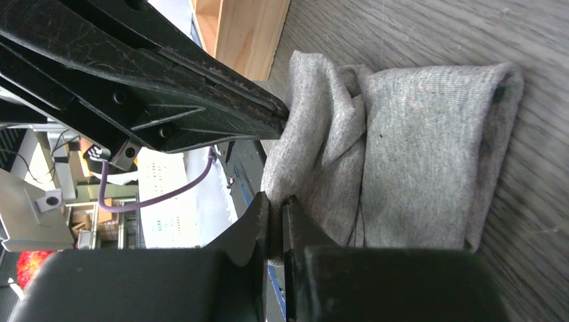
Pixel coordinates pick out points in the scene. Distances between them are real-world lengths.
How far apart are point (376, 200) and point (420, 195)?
0.078 feet

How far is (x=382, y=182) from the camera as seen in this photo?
124 millimetres

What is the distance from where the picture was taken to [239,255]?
7.1 cm

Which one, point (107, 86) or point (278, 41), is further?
point (278, 41)

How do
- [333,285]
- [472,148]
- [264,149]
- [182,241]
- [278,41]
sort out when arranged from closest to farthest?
1. [333,285]
2. [472,148]
3. [278,41]
4. [264,149]
5. [182,241]

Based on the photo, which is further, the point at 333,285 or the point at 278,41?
the point at 278,41

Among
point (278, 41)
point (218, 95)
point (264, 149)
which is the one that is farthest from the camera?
point (264, 149)

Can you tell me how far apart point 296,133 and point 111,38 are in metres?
0.082

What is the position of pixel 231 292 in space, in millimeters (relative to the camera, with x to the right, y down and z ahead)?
(-9, 22, 50)

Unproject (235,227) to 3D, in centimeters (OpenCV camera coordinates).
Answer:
(-1.5, 2.1, 9.8)

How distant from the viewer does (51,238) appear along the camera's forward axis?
76.9 centimetres

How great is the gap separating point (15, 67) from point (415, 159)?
0.157m

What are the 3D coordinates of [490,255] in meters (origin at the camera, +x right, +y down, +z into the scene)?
(0.068, 0.030, 0.093)

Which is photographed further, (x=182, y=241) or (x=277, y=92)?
(x=182, y=241)

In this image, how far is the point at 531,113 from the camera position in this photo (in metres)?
0.082

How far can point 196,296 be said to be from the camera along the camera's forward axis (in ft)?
0.114

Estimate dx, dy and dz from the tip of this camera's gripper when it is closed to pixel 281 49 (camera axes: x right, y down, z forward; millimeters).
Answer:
(3, -109, 79)

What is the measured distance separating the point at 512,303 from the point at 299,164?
0.281ft

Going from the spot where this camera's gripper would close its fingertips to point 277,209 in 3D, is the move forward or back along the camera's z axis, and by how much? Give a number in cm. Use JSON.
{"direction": "back", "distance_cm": 2.2}

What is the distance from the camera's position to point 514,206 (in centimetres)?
8.6

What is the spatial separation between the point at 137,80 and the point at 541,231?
0.474ft

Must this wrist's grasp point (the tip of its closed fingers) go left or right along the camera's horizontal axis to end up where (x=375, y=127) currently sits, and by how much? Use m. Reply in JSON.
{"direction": "right", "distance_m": 0.042}

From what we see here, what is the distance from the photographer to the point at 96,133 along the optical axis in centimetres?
14.9

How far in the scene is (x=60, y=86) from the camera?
12.4cm

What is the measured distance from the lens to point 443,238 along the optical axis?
0.328ft

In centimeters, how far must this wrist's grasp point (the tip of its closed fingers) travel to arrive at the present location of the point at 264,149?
12.6

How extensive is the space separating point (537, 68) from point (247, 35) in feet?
0.602
